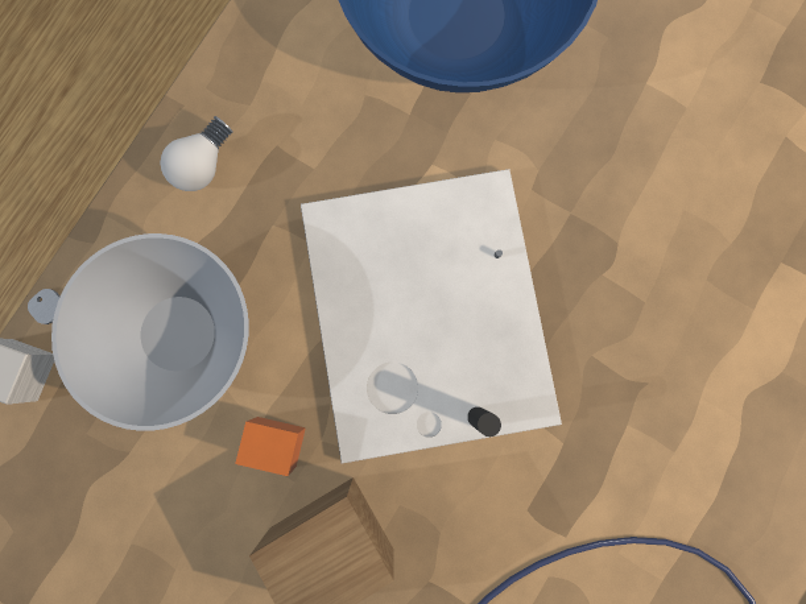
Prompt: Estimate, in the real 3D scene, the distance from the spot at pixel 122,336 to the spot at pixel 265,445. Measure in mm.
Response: 129

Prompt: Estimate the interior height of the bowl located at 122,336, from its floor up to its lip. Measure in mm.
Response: 46

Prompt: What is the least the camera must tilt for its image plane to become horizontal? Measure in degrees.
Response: 6

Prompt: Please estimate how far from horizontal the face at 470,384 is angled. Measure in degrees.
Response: 0

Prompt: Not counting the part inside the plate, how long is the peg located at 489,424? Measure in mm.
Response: 48

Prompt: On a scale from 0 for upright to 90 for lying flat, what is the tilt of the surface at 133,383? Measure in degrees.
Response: 39

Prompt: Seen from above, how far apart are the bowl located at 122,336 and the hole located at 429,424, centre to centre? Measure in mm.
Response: 189

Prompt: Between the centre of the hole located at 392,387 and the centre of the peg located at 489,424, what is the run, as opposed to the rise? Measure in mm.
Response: 62

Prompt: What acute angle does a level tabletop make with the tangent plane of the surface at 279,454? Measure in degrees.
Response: 0

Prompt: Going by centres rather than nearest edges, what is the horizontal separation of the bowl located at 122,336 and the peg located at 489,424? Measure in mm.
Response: 219

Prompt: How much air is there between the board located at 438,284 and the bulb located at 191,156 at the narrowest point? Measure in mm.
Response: 65

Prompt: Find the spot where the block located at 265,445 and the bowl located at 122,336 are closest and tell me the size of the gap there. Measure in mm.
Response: 25

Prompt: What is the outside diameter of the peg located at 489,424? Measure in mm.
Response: 14

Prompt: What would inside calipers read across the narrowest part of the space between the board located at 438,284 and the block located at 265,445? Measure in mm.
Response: 22

